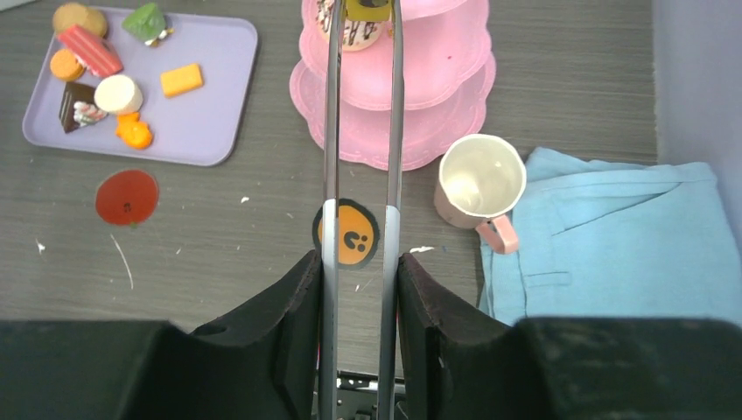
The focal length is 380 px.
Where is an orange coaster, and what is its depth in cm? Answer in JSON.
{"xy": [127, 196], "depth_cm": 50.0}
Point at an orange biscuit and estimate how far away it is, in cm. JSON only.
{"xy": [66, 66], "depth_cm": 53.2}
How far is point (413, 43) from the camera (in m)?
0.405
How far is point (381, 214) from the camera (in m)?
0.473
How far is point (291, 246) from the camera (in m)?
0.473
